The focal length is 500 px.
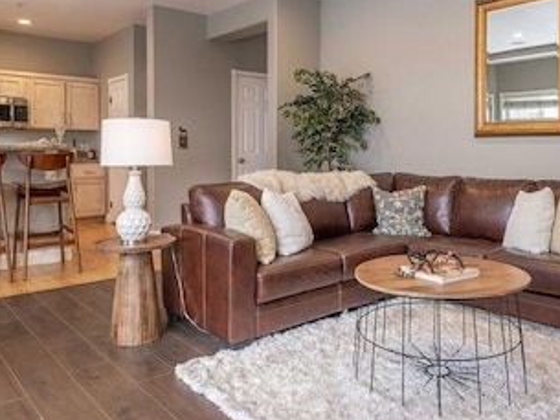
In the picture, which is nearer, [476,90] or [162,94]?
[476,90]

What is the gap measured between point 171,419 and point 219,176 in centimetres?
433

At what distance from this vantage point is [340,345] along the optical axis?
282 cm

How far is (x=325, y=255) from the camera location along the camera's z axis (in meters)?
3.14

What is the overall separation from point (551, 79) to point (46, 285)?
14.1 ft

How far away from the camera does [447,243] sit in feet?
11.5

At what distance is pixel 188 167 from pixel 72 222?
5.36 feet

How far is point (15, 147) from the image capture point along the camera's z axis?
507 cm

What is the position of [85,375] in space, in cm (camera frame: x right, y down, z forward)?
(-93, 80, 271)

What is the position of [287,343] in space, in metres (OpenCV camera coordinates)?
(0.06, 0.73, 2.86)

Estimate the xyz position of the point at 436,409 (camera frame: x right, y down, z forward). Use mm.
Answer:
(663, 826, 2105)

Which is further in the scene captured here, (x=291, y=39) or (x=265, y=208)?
(x=291, y=39)

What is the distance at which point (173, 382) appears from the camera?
2.57m

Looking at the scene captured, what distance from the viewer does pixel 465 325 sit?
3017 millimetres

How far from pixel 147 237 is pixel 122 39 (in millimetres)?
4875

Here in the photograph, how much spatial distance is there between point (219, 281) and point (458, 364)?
4.39 ft

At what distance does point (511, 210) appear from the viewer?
3395mm

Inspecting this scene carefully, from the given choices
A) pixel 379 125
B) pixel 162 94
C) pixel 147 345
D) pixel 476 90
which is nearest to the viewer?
pixel 147 345

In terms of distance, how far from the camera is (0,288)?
4.32 metres

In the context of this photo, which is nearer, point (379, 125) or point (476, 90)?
point (476, 90)

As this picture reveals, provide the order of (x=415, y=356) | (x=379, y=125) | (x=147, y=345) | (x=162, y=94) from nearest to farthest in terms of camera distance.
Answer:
(x=415, y=356) < (x=147, y=345) < (x=379, y=125) < (x=162, y=94)

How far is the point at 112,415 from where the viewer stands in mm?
2307

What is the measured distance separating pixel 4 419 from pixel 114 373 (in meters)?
0.50
